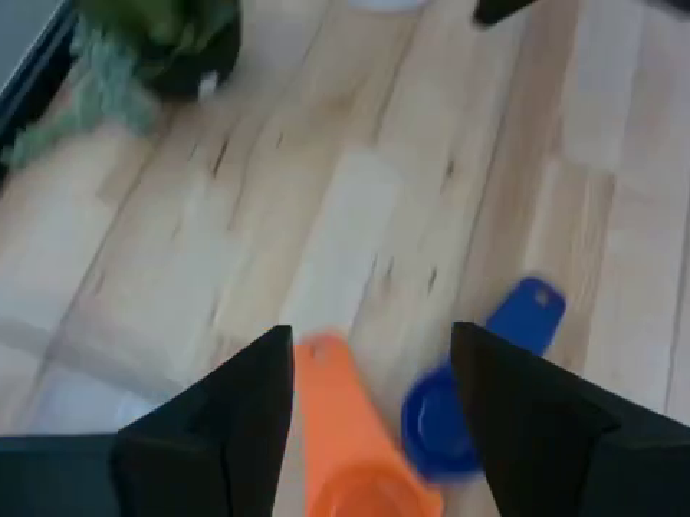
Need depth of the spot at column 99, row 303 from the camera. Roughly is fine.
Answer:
Roughly 11 in from the viewpoint.
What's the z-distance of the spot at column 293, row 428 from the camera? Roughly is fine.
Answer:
Approximately 10 in.
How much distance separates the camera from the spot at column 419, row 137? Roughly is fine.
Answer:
12 in from the camera.
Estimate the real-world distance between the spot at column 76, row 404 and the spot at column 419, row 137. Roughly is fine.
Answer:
Roughly 11 in in a straight line.
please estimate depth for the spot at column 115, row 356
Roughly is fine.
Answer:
About 11 in from the camera.
